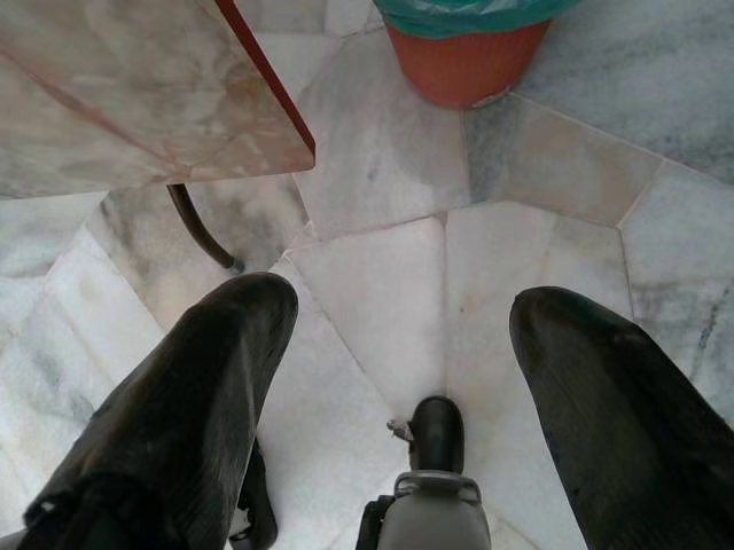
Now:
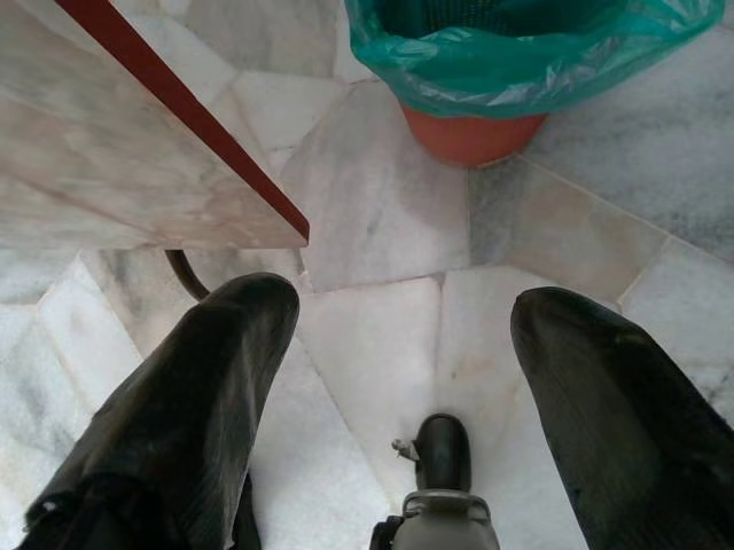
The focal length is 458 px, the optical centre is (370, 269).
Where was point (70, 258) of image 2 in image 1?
[76, 228]
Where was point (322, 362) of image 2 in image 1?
[332, 308]
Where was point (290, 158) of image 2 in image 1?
hidden
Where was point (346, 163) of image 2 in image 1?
[343, 113]
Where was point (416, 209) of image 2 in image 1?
[415, 152]
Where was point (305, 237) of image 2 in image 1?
[312, 152]
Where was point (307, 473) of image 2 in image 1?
[324, 416]
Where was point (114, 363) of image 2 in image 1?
[126, 326]
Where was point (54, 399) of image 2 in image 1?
[69, 366]
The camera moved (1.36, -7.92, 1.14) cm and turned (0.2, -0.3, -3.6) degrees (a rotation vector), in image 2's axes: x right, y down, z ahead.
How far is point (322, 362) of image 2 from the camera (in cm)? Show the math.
In image 1: (332, 308)
Lens distortion: small
Corrected for the turn = (332, 308) rotated by (-0.2, 0.3, 3.6) degrees = (332, 307)
Shift in y = 307 − 362 = -55 px
Pixels from centre = 307 − 269 = 38 px
Depth = (focal length × move down − pixels from centre × move ahead) / shift = (458 × (-7.92) − 38 × 1.14) / (-55) = (-3627.36 − 43.32) / (-55) = -3670.68 / (-55) = 66.7 cm
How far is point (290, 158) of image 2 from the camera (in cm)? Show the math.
In image 1: hidden, so can't triangulate
Depth ≈ 72.0 cm
